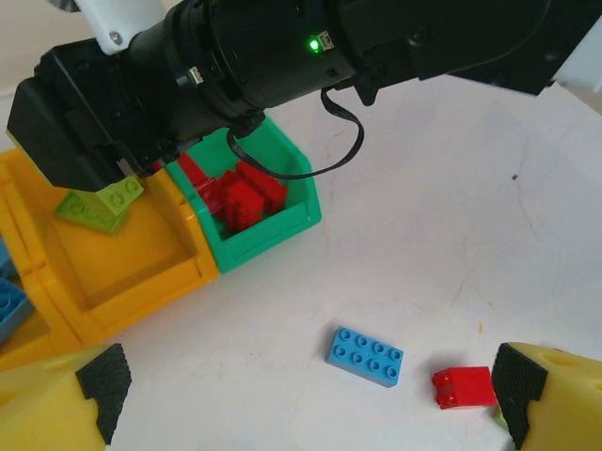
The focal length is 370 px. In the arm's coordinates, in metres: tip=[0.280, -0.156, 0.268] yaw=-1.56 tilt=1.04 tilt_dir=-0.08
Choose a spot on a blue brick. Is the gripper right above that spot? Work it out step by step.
Blue brick: pixel (15, 305)
Spot straight below the gripper: (261, 436)
Offset right in the picture ~ -0.208 m
Offset up in the picture ~ 0.090 m
Picture right, in the arm's axes = (cos(yaw), sin(yaw)) = (cos(-1.56), sin(-1.56)) = (0.011, -1.000)
Picture up, in the arm's axes = (-sin(yaw), cos(yaw)) = (1.000, 0.011)
Move = offset right * picture right + offset up * picture up = -0.208 * (0.011, -1.000) + 0.090 * (1.000, 0.011) = (0.088, 0.209) m
New position = tip + move = (0.280, -0.156) + (0.088, 0.209) = (0.368, 0.053) m
Length of the move = sqrt(0.088**2 + 0.209**2) = 0.227 m
Lined up (within 0.02 m)? 0.227 >= 0.02, so no
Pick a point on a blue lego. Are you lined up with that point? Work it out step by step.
Blue lego: pixel (356, 352)
Spot straight below the gripper: (261, 436)
Offset right in the picture ~ 0.079 m
Offset up in the picture ~ 0.064 m
Picture right, in the arm's axes = (cos(yaw), sin(yaw)) = (cos(-1.56), sin(-1.56)) = (0.011, -1.000)
Picture up, in the arm's axes = (-sin(yaw), cos(yaw)) = (1.000, 0.011)
Move = offset right * picture right + offset up * picture up = 0.079 * (0.011, -1.000) + 0.064 * (1.000, 0.011) = (0.065, -0.078) m
New position = tip + move = (0.280, -0.156) + (0.065, -0.078) = (0.345, -0.234) m
Length of the move = sqrt(0.065**2 + (-0.078)**2) = 0.102 m
Lined up (within 0.02 m)? 0.102 >= 0.02, so no
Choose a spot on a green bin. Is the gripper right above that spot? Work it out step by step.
Green bin: pixel (266, 145)
Spot straight below the gripper: (261, 436)
Offset right in the picture ~ -0.012 m
Offset up in the picture ~ 0.271 m
Picture right, in the arm's axes = (cos(yaw), sin(yaw)) = (cos(-1.56), sin(-1.56)) = (0.011, -1.000)
Picture up, in the arm's axes = (-sin(yaw), cos(yaw)) = (1.000, 0.011)
Move = offset right * picture right + offset up * picture up = -0.012 * (0.011, -1.000) + 0.271 * (1.000, 0.011) = (0.271, 0.015) m
New position = tip + move = (0.280, -0.156) + (0.271, 0.015) = (0.551, -0.141) m
Length of the move = sqrt(0.271**2 + 0.015**2) = 0.271 m
Lined up (within 0.02 m)? 0.271 >= 0.02, so no
